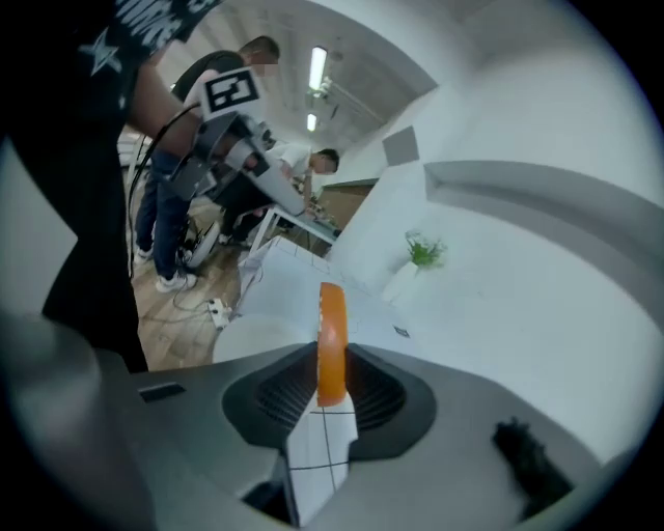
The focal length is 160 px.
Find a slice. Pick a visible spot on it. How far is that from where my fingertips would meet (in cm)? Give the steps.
Where the fingertips would meet: at (323, 338), depth: about 10.7 cm
Slice: at (332, 342), depth: about 10.5 cm
Ahead = object depth - fingertip depth = 10.5 - 10.7 = -0.2 cm
Right of the fingertips: about 0.7 cm
Down from the fingertips: about 0.3 cm
Distance = sqrt(ahead^2 + right^2 + down^2) = sqrt((-0.2)^2 + 0.7^2 + 0.3^2) = 0.8 cm
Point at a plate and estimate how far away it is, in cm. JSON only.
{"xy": [240, 342], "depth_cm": 17.9}
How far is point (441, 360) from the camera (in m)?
0.43
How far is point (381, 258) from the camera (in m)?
0.96
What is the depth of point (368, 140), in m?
2.64
